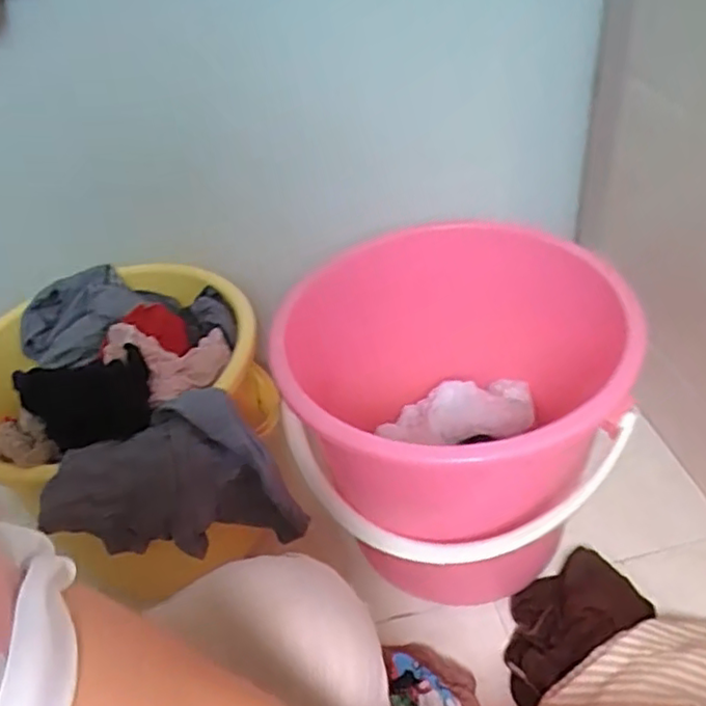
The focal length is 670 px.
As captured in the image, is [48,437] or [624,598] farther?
[624,598]

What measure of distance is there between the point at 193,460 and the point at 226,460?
0.029m

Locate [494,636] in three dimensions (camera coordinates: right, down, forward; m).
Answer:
(0.156, 0.312, 0.734)

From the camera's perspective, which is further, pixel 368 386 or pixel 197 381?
pixel 368 386

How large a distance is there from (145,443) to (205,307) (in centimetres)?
21.0

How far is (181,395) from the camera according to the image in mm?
617

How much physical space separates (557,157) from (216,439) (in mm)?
589

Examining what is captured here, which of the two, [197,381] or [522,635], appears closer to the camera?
[197,381]

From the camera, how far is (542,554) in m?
0.756

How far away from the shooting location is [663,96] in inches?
32.32

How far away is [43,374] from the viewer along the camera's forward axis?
2.123 feet

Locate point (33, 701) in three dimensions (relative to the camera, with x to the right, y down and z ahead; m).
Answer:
(-0.082, 0.090, 0.172)

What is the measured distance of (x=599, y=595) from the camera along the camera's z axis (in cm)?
69.7

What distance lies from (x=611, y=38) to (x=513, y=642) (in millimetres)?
703

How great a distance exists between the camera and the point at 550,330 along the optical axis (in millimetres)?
836

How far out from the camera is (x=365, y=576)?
2.554 feet

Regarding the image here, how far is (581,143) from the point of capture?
35.02 inches

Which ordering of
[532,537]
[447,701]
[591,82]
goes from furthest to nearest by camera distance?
[591,82], [447,701], [532,537]

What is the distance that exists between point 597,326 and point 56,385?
1.998 ft

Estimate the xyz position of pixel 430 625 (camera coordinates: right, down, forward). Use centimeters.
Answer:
(8.7, 30.8, 75.5)

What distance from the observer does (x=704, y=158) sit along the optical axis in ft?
2.802

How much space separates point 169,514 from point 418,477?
0.235m

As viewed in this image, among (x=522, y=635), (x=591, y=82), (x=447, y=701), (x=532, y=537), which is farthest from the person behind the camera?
(x=591, y=82)
